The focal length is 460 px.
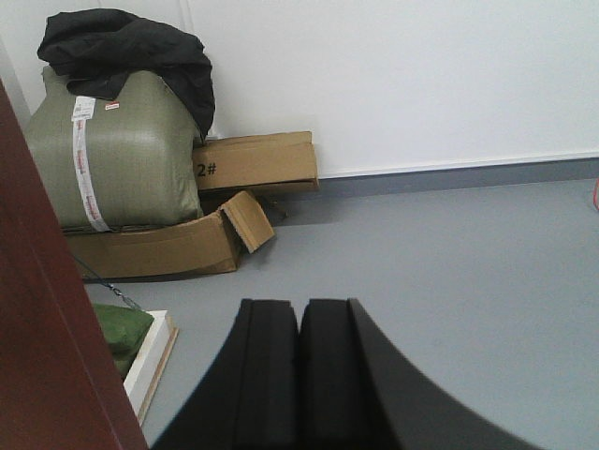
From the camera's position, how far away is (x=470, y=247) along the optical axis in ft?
5.64

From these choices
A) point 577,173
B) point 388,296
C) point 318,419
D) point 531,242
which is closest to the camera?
point 318,419

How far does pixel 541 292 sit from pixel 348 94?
3.463 ft

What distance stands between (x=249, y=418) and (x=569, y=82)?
219.4 cm

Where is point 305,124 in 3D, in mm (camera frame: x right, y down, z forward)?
(26, -379, 2040)

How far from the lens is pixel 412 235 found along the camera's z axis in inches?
72.30

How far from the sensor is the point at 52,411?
0.43m

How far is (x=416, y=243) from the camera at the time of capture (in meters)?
1.79

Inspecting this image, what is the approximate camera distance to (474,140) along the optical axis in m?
2.03

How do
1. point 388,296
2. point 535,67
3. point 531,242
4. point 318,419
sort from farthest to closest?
point 535,67, point 531,242, point 388,296, point 318,419

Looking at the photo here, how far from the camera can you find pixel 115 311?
1.34m

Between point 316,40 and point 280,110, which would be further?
point 280,110

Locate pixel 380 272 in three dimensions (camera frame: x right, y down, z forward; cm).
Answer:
(28.6, 21.9, 164.5)

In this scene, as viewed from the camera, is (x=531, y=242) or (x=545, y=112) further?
(x=545, y=112)

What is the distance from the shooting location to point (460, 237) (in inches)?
70.23

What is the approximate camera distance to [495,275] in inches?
61.50

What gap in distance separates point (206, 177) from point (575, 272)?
1.35 metres

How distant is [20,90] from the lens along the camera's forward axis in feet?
6.68

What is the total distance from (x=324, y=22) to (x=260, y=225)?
2.746 feet

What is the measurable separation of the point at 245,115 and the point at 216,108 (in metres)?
0.13

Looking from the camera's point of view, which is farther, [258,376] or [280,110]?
[280,110]

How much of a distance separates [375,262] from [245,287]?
480 millimetres

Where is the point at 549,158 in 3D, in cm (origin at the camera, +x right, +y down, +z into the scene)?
(108.8, -22.4, 204.0)
